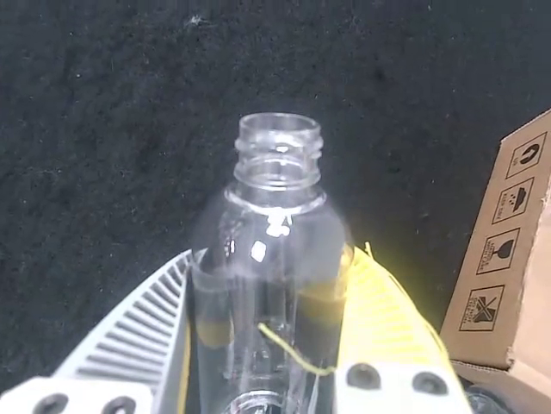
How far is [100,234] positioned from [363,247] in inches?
5.36

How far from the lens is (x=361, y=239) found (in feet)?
0.706

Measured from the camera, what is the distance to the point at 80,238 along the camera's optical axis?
189mm

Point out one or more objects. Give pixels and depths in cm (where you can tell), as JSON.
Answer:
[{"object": "clear bottle", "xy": [278, 164]}, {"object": "table", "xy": [103, 129], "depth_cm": 20.8}]

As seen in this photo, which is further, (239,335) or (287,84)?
(287,84)

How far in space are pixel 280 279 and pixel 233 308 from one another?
0.014m

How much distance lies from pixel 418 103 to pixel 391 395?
216 mm

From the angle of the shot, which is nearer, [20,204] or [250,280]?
[250,280]

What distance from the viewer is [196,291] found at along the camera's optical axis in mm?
107

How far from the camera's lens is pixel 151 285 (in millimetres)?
105

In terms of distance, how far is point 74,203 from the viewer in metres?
0.194

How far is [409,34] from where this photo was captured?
0.268 meters

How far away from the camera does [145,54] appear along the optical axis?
8.91 inches

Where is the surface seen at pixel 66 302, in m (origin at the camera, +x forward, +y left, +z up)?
(0.180, 0.091, -0.046)

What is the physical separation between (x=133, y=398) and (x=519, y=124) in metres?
0.283

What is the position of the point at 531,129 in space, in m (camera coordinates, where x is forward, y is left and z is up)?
(0.239, -0.162, 0.044)

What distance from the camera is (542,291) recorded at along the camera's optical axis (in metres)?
0.178

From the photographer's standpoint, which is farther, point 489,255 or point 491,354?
point 489,255
